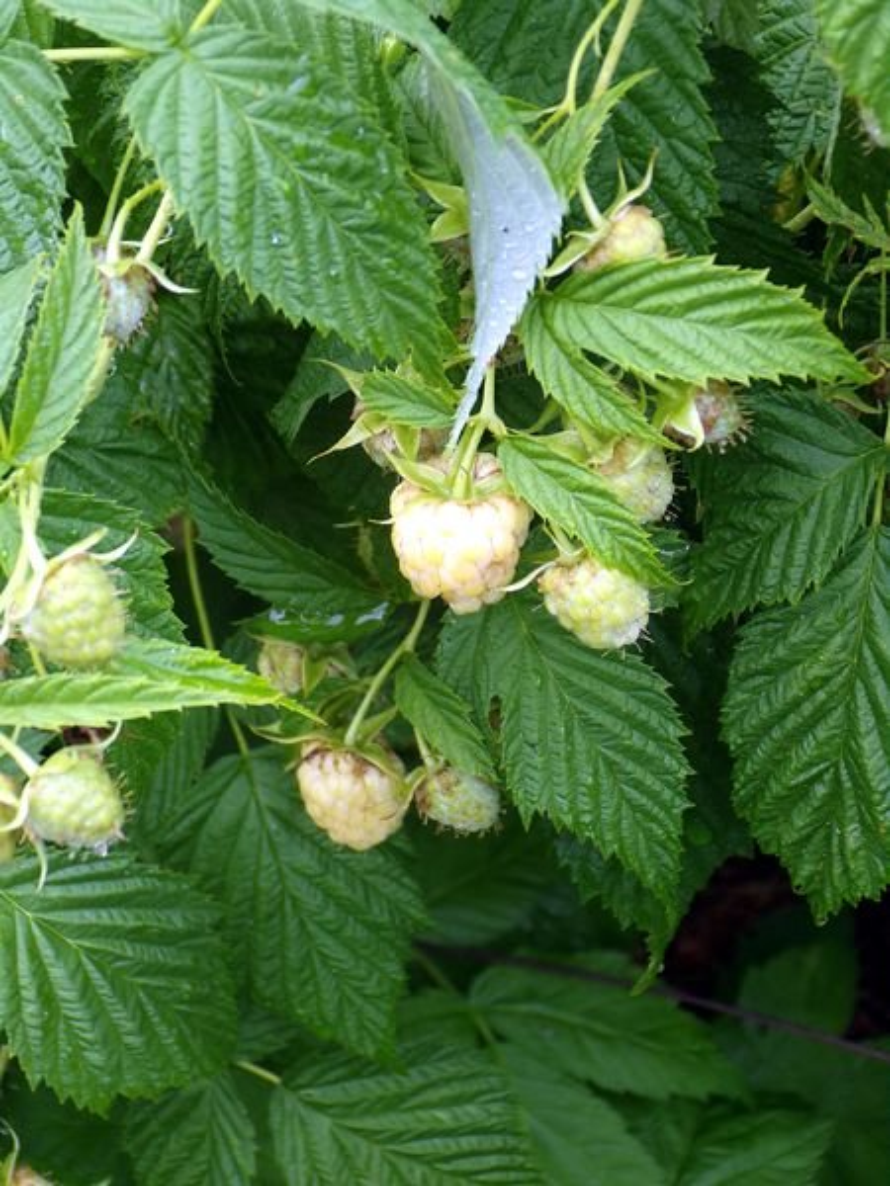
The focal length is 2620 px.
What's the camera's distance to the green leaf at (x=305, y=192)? 40.4 centimetres
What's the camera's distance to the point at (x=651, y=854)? 46.3 centimetres
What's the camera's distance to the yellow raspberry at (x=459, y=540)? 39.7 centimetres
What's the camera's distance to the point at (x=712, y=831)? 52.4 centimetres
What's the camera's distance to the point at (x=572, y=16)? 44.6 centimetres
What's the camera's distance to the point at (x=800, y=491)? 46.2 centimetres
